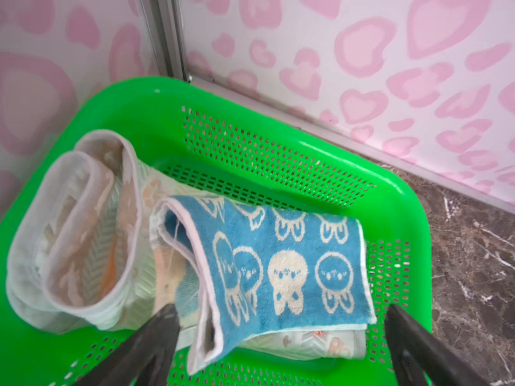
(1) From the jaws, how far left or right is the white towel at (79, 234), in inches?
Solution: 5.7 left
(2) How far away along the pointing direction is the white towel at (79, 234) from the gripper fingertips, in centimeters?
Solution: 6.9
